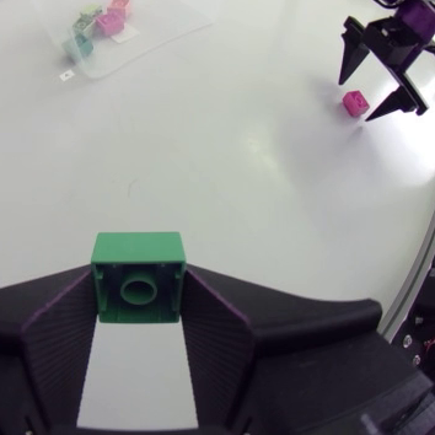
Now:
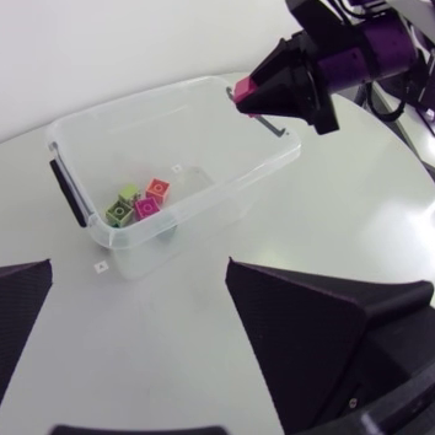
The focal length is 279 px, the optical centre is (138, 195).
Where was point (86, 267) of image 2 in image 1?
[51, 78]
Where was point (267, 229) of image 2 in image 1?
[242, 33]
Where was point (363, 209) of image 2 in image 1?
hidden
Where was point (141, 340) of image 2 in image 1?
[115, 132]
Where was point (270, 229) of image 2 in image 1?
[246, 33]
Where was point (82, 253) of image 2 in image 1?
[49, 68]
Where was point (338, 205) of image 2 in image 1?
[319, 26]
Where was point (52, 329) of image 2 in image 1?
[17, 142]
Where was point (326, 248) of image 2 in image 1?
[312, 55]
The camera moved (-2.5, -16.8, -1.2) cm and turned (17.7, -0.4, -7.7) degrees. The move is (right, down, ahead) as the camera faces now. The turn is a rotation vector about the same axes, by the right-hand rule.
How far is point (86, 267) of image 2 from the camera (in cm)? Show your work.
Match in image 1: (51, 78)
Lens distortion: too large to triangulate
Depth ~ 39.8 cm
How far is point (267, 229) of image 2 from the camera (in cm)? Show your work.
Match in image 1: (242, 33)
Lens distortion: too large to triangulate
Depth ~ 43.5 cm
